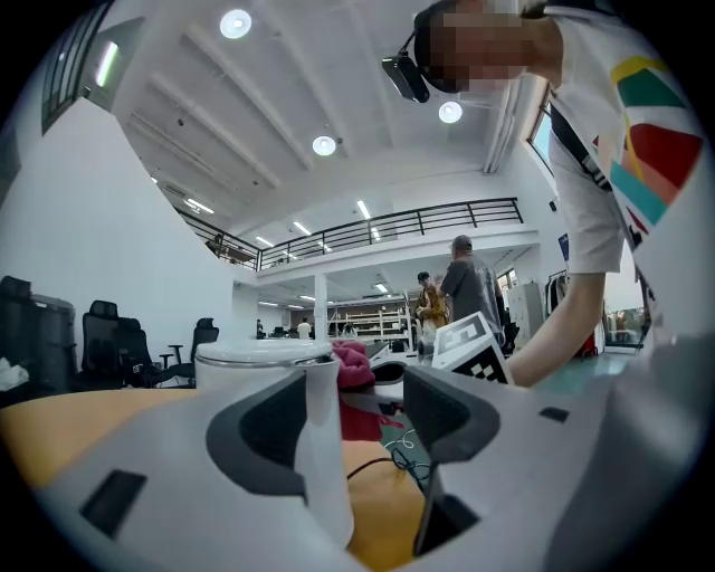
lens-to-point at (259, 165) distance:
4.50m
viewer distance to the point at (270, 227):
6.76m
the point at (261, 149) z distance from camera:
4.03m
the point at (226, 183) range from camera:
4.70m
the point at (311, 143) distance from lens:
4.25m
the point at (387, 182) or the point at (387, 201) in front:
the point at (387, 182)
